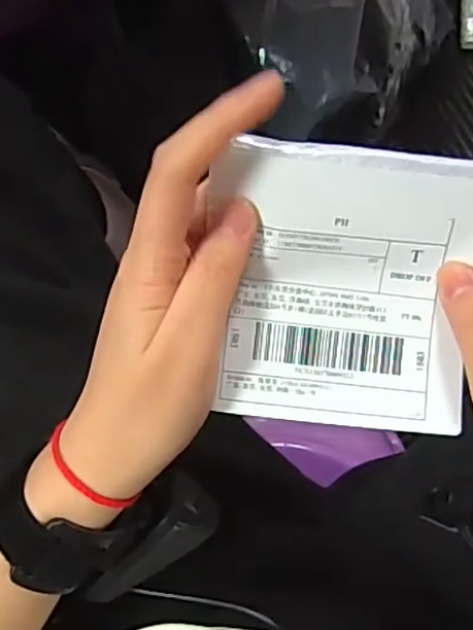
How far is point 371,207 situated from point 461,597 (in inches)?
9.55

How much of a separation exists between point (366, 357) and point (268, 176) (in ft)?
0.256

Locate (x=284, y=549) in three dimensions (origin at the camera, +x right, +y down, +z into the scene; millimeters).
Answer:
(29, 138, 375)

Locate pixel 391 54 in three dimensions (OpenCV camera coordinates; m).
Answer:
(0.152, -0.253, 0.654)

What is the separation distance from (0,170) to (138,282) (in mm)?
162

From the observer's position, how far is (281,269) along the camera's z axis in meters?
0.250

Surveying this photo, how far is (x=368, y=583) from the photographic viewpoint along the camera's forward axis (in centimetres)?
36.0

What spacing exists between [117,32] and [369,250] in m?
0.422

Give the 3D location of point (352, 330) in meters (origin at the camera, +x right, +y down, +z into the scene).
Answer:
(0.046, 0.007, 0.253)

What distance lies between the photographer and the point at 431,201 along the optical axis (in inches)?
9.50

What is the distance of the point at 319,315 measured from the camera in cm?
25.4

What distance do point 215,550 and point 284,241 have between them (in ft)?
0.685

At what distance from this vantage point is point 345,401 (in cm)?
25.1

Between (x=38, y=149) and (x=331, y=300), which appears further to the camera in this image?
(x=38, y=149)

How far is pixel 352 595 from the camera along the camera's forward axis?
0.358 meters

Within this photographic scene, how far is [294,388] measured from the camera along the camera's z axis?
0.827 feet

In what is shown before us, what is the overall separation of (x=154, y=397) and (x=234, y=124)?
9.3 centimetres

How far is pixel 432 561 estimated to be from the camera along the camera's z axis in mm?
362

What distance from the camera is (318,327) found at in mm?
253
